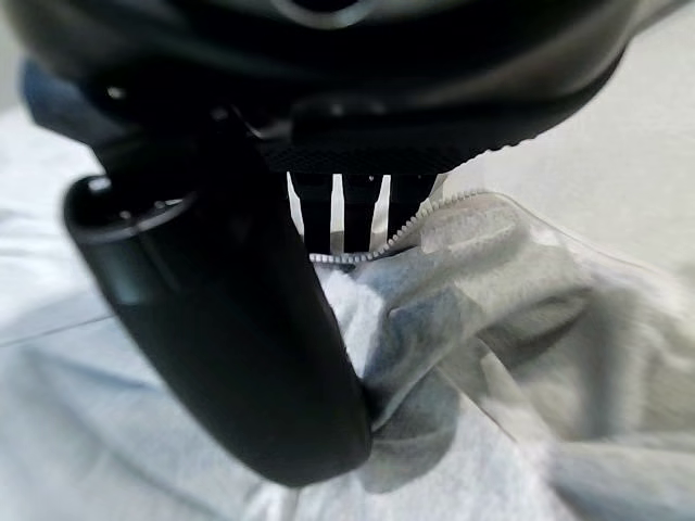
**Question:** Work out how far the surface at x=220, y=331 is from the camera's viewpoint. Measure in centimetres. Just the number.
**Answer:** 6.6

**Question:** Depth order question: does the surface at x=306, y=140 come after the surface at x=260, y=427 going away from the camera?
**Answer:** no

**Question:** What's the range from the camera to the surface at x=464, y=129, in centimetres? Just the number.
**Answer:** 5.8

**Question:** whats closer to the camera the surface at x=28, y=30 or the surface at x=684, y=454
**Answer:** surface at x=28, y=30

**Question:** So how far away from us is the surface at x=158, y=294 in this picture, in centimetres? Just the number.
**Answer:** 6.0

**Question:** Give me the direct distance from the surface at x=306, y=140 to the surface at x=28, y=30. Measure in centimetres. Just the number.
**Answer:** 4.1

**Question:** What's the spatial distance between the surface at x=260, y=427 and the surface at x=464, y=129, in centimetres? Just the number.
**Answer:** 8.0

